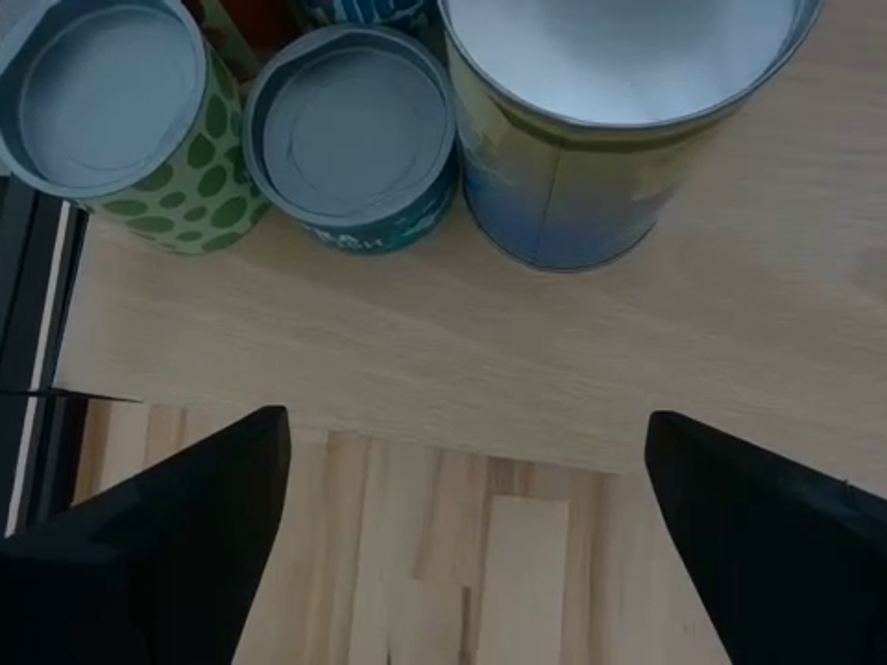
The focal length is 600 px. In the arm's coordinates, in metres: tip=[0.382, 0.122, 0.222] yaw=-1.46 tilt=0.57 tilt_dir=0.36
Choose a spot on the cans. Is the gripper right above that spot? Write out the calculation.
Cans: at (353, 128)
Going straight down, the gripper lands at: (502, 449)
Error right in the image ≈ -0.041 m
Error up in the image ≈ 0.096 m
Image right, in the arm's axes = (cos(yaw), sin(yaw)) = (cos(-1.46), sin(-1.46)) = (0.111, -0.994)
Image up, in the arm's axes = (-sin(yaw), cos(yaw)) = (0.994, 0.111)
Move = error right × image right + error up × image up = -0.041 × (0.111, -0.994) + 0.096 × (0.994, 0.111) = (0.091, 0.051) m
Target = tip + move = (0.382, 0.122) + (0.091, 0.051) = (0.473, 0.173) m
Distance to move = √(0.091² + 0.051²) = 0.104 m
Lined up (within 0.02 m)? 0.104 ≥ 0.02, so no
